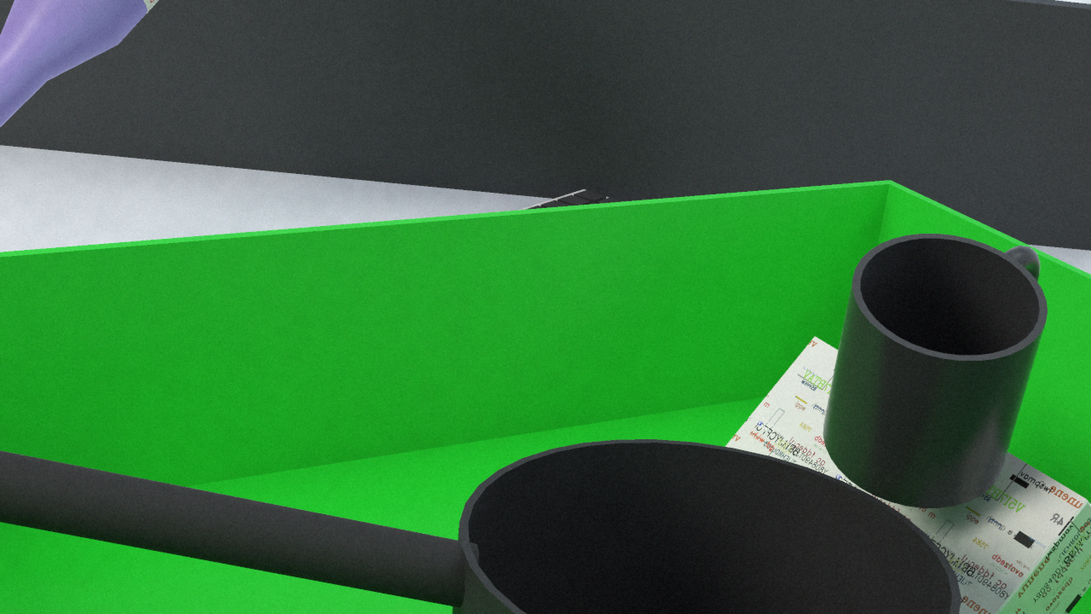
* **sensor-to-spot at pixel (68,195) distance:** 1179 mm
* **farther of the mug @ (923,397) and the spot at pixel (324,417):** the spot at pixel (324,417)
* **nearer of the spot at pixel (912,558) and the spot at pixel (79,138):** the spot at pixel (912,558)
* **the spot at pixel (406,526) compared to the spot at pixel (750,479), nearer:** the spot at pixel (750,479)
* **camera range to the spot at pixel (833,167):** 1289 mm
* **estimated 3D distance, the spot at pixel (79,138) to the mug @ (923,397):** 754 mm
